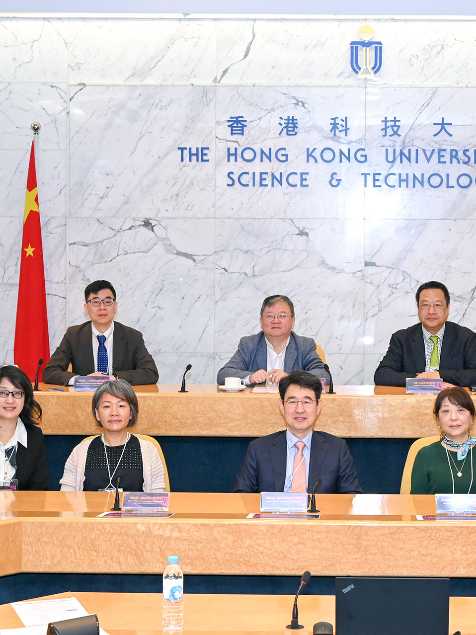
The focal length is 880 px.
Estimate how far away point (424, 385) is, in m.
4.74
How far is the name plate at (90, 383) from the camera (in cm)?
472.3
